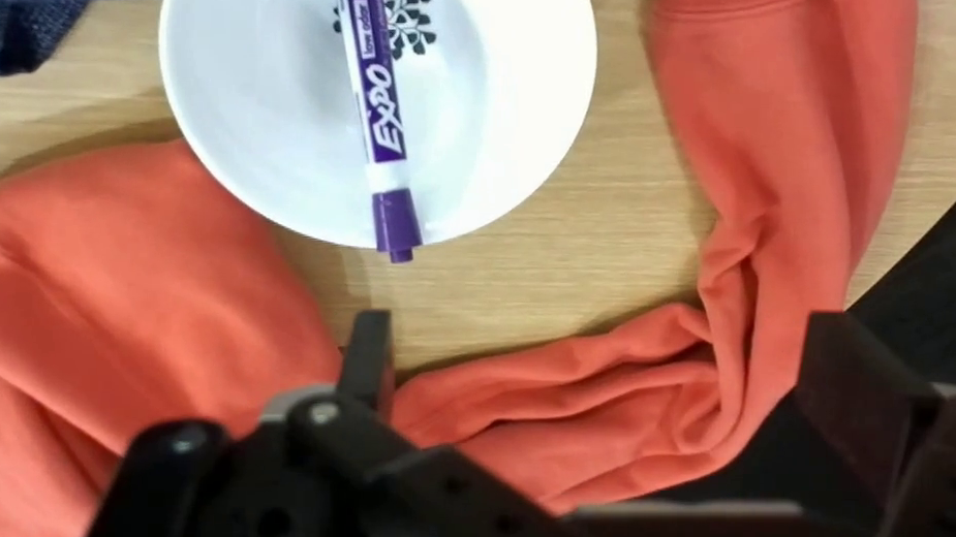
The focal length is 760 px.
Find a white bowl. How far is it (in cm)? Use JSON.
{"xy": [239, 128], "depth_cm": 29.6}
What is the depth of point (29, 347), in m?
0.335
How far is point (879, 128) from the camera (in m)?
0.336
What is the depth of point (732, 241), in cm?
38.1
